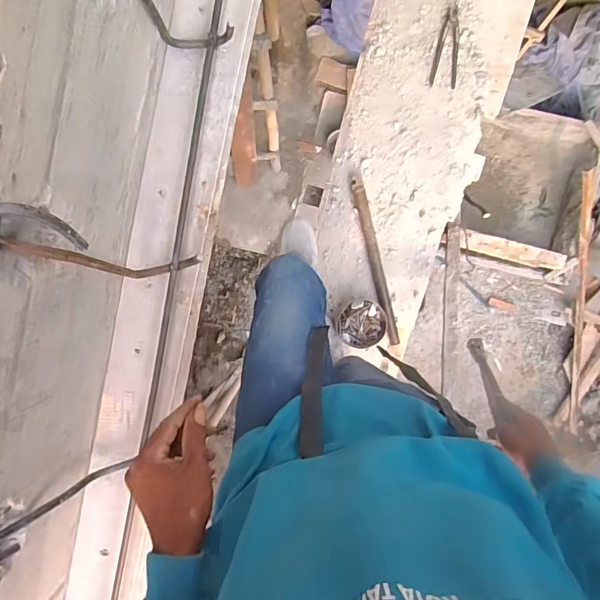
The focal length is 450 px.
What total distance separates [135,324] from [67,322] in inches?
4.84

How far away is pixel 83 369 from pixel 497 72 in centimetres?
117.7

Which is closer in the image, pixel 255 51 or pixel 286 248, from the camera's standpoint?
pixel 286 248

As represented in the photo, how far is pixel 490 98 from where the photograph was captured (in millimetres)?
1145

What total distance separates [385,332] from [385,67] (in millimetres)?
697

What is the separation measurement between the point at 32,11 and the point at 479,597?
1.379 feet

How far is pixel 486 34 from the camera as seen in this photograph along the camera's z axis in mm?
1123

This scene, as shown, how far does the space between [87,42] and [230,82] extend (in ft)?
0.658

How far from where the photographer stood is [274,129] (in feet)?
9.001

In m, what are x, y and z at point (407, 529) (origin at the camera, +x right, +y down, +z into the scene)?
(0.068, 0.145, 0.290)

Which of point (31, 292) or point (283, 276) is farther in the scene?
point (283, 276)

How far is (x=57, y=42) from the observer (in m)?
0.304

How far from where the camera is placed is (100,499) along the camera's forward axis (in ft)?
1.813

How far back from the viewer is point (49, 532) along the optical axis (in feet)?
1.546

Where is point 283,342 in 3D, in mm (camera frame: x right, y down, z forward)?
(-22, 55, 583)

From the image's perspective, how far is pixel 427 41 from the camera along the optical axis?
1.143 metres

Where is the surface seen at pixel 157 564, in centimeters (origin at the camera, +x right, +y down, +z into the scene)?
(-12.2, 22.7, 38.8)

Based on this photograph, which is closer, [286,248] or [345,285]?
[286,248]

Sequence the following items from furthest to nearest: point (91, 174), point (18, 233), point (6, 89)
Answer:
1. point (91, 174)
2. point (18, 233)
3. point (6, 89)

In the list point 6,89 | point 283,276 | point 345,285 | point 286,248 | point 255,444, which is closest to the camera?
point 6,89

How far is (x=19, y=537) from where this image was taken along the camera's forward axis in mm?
412

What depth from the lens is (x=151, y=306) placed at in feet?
1.735

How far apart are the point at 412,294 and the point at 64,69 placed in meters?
1.056
